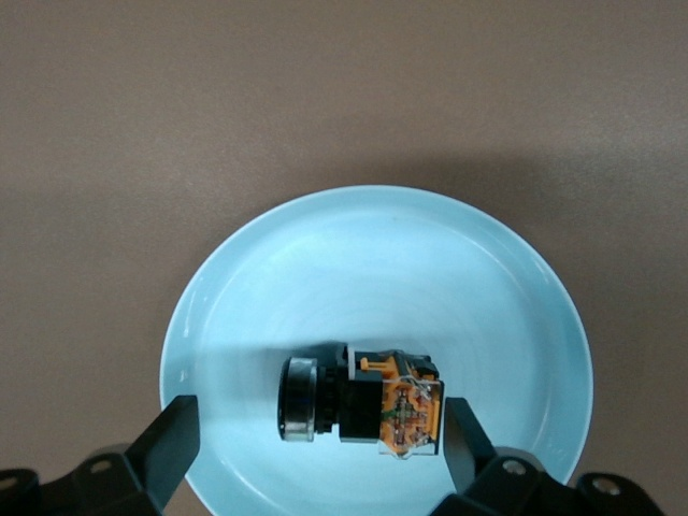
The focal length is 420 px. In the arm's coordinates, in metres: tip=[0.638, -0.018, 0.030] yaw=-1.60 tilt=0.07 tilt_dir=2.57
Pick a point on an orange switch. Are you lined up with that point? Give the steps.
Orange switch: pixel (366, 409)
Where the gripper would land: (322, 414)
Error right in the image: about 0.017 m
Error up in the image: about 0.002 m
Image right, in the arm's axes = (cos(yaw), sin(yaw)) = (cos(-1.60), sin(-1.60)) = (-0.029, -1.000)
Image up, in the arm's axes = (-sin(yaw), cos(yaw)) = (1.000, -0.029)
Move = error right * image right + error up * image up = 0.017 * (-0.029, -1.000) + 0.002 * (1.000, -0.029) = (0.002, -0.017) m
Goal = tip + move = (0.638, -0.018) + (0.002, -0.017) = (0.640, -0.035) m
Length of the move = sqrt(0.002^2 + (-0.017)^2) = 0.017 m
Lined up (within 0.02 m)? 0.017 < 0.02, so yes
